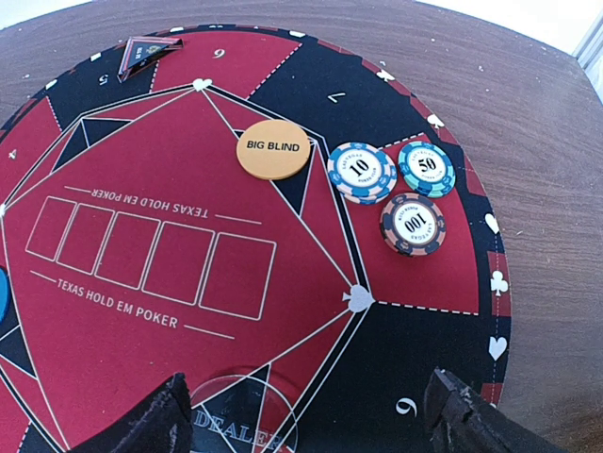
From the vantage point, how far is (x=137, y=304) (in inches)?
6.46

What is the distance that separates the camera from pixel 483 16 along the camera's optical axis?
333 mm

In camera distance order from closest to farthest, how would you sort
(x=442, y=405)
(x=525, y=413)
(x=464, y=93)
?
1. (x=442, y=405)
2. (x=525, y=413)
3. (x=464, y=93)

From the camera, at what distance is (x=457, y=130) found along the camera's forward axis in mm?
230

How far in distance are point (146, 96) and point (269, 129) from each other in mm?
118

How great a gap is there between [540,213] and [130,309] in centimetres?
29.3

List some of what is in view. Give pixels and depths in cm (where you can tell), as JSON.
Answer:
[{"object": "clear dealer disc", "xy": [241, 416]}, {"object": "orange big blind disc", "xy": [273, 148], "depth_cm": 20.6}, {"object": "mat", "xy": [443, 360], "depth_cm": 15.8}]

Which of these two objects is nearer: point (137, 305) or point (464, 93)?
point (137, 305)

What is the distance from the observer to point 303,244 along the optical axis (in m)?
0.184

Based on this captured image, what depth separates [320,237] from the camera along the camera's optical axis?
0.186 meters

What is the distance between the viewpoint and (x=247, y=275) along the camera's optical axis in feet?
0.574

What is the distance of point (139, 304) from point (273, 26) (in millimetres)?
276

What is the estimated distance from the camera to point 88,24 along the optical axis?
0.297 meters

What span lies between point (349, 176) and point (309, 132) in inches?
1.94

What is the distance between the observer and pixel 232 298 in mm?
169

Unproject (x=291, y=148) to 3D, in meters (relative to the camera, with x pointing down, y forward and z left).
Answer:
(-0.049, 0.206, 0.009)

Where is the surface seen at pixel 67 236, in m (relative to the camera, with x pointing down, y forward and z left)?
(0.008, 0.178, 0.164)

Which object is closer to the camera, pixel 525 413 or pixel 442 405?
pixel 442 405
